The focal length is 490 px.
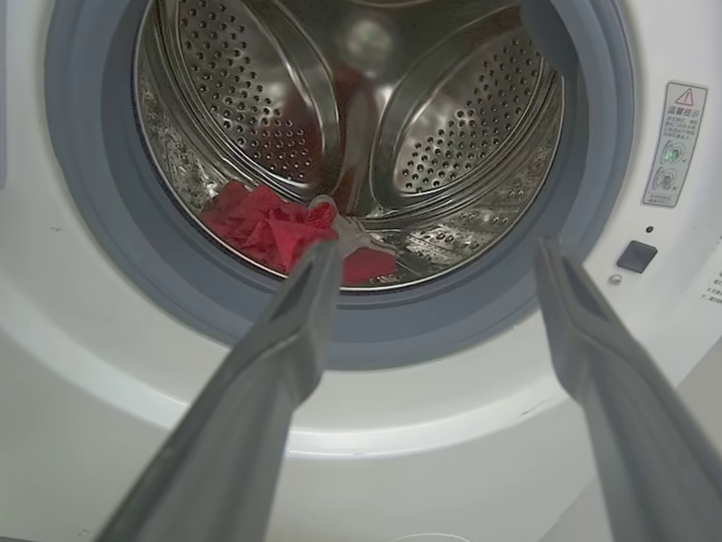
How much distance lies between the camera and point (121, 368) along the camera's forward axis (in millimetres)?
402

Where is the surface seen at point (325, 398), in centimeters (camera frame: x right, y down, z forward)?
(-2.7, 10.2, 42.0)

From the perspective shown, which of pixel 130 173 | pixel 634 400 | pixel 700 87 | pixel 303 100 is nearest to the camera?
pixel 634 400

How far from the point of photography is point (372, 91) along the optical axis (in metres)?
0.651

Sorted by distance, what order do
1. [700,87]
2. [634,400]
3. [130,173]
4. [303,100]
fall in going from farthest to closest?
[303,100] → [130,173] → [700,87] → [634,400]

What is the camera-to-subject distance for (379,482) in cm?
44.9

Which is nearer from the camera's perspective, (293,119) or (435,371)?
(435,371)

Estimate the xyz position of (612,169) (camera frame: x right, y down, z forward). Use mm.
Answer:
(158, -63, 288)

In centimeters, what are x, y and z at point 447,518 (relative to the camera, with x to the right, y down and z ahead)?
(8.4, 23.8, 48.8)

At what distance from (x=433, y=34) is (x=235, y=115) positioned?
0.949ft

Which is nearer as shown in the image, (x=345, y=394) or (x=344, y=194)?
(x=345, y=394)

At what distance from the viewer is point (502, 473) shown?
0.444 m

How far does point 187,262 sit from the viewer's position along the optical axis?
1.232 ft

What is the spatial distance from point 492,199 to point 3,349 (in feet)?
1.781

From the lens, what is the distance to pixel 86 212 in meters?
0.327

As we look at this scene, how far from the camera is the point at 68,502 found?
475 millimetres

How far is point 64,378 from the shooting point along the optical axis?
0.384 meters

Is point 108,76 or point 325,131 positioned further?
point 325,131

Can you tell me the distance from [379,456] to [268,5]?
52.2 centimetres

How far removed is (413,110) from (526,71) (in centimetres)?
16.4

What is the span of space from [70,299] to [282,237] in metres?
0.168

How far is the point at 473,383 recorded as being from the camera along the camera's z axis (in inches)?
16.01

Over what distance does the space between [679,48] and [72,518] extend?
0.601 m
